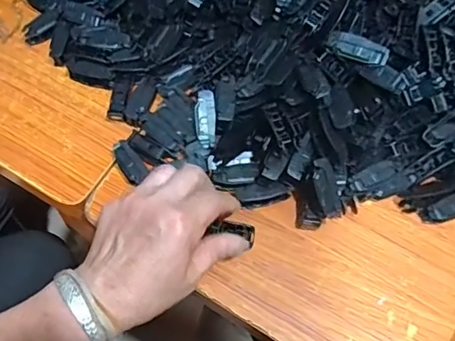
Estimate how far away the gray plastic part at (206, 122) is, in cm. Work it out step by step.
Edge pixels: (205, 89), (205, 148)
True size ≈ 5.1 cm
Size in the image = 148 − 89 = 59 px
Focal length ≈ 480 px
Distance = focal length × true size / size in the image = 480 × 5.1 / 59 = 41.5 cm
